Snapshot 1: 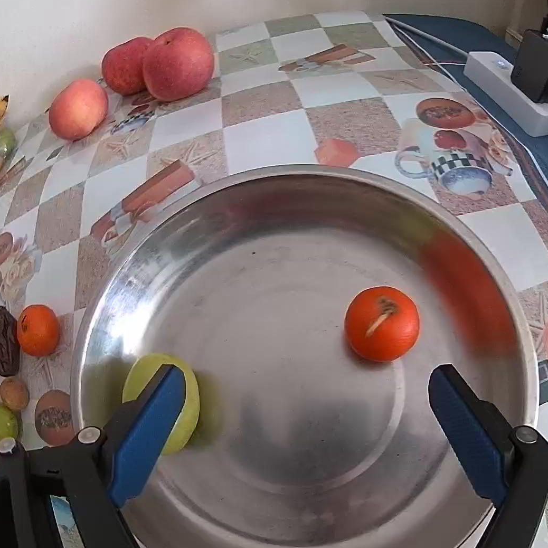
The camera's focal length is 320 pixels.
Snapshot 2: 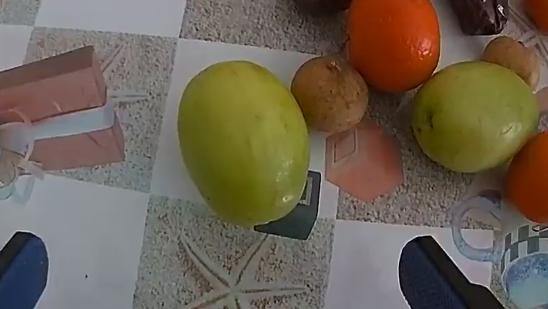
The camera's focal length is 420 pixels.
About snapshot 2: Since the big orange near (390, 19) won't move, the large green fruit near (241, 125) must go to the right in the image to meet it.
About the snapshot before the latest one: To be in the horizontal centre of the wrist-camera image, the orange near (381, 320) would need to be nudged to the left.
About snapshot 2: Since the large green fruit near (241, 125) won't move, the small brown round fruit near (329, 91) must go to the left in the image to meet it.
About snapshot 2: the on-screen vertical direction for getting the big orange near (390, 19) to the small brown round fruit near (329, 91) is down
